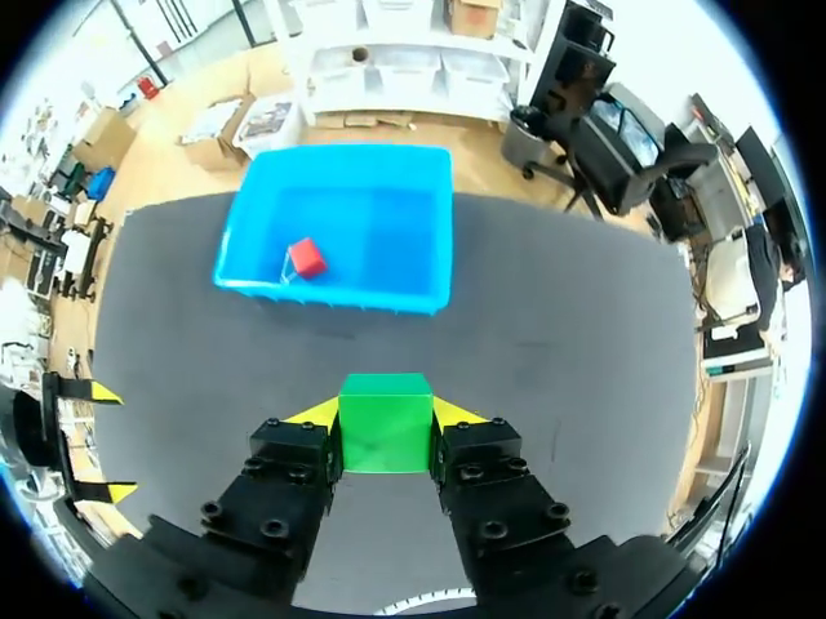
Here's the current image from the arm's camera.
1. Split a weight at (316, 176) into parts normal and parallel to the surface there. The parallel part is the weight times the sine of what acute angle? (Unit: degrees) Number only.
85
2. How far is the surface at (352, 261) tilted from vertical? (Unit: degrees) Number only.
89
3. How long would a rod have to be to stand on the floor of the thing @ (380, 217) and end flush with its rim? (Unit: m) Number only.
0.071
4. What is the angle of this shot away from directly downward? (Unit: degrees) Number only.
12
